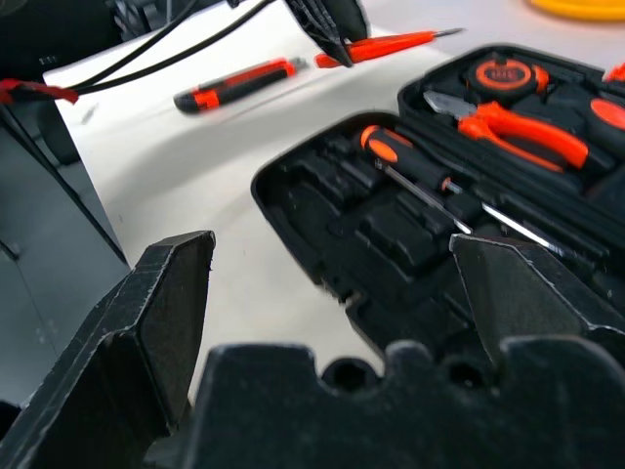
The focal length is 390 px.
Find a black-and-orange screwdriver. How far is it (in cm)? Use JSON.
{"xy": [207, 97], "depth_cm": 40.5}
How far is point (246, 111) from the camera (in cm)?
39.9
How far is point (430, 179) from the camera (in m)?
0.267
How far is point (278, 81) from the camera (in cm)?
42.7
